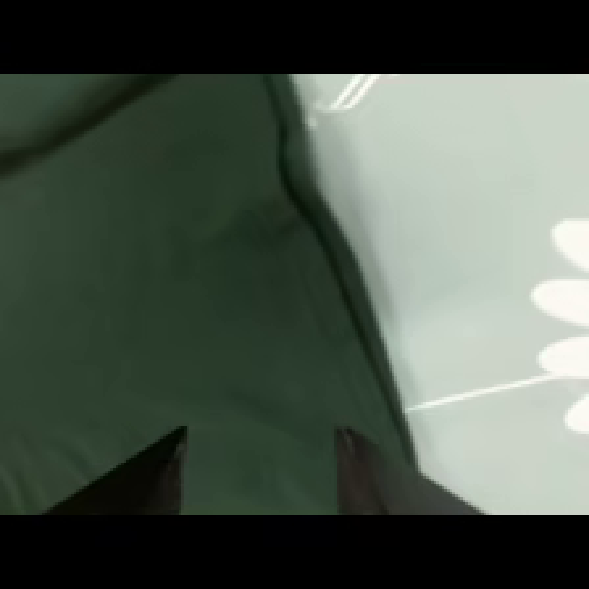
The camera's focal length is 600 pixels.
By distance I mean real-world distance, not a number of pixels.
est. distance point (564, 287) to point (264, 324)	0.12 meters
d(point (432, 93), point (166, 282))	0.14 meters
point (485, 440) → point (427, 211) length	0.09 meters
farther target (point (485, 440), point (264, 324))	Point (264, 324)
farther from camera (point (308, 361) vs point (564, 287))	Point (308, 361)
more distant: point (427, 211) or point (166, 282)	Point (166, 282)
